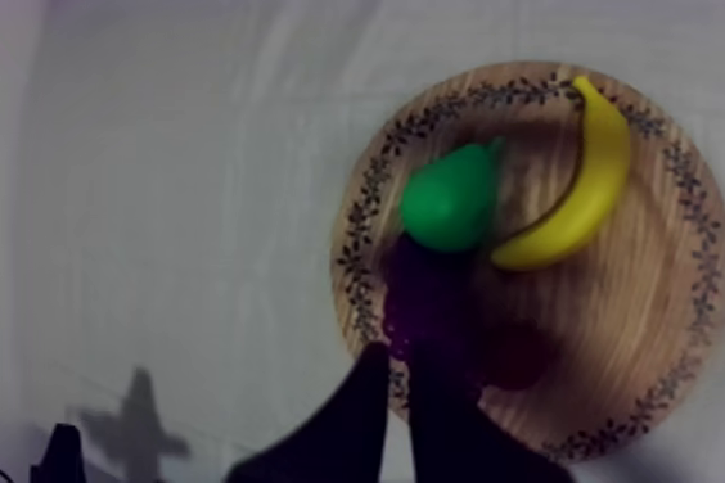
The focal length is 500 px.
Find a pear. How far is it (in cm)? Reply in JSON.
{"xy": [450, 199], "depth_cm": 33.6}
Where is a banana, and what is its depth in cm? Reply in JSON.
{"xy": [577, 193], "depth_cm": 32.2}
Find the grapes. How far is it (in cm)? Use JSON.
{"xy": [428, 308], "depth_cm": 33.8}
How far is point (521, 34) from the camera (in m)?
0.368
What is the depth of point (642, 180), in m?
0.336
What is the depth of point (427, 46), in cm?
39.0
